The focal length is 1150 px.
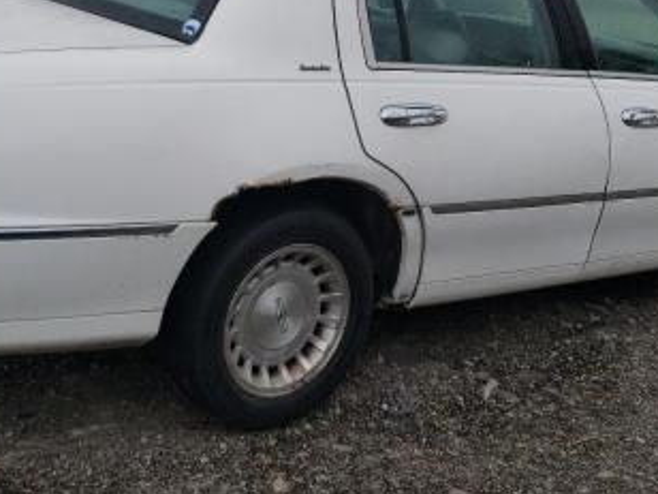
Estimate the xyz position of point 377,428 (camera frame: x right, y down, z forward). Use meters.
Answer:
(0.15, 0.57, 3.69)

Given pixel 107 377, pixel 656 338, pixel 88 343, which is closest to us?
pixel 88 343

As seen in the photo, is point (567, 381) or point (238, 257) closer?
point (238, 257)

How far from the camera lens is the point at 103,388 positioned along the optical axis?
3.69 metres

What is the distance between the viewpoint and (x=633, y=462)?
3.71 meters

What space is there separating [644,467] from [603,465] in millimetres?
130

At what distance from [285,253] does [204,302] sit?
0.30m

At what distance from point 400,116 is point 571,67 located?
934mm

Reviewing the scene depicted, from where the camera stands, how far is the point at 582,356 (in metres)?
4.45

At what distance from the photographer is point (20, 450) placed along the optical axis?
3294mm

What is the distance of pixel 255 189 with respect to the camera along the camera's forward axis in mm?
3175

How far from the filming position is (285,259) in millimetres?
3405

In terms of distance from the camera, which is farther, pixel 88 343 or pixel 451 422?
pixel 451 422

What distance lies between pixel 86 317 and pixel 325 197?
0.83m

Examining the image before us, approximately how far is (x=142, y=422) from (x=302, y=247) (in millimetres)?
736

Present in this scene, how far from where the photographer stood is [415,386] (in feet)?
13.1

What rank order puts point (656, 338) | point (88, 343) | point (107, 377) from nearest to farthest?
point (88, 343), point (107, 377), point (656, 338)

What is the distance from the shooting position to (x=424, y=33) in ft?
12.1

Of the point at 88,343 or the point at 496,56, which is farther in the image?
the point at 496,56

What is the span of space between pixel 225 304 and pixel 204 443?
0.48 meters

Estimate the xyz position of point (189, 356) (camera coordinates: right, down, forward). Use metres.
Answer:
(-0.40, 0.31, 3.28)

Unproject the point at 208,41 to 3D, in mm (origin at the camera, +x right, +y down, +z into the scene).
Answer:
(-337, -572, 3173)

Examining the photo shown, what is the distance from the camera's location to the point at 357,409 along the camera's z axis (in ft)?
12.4
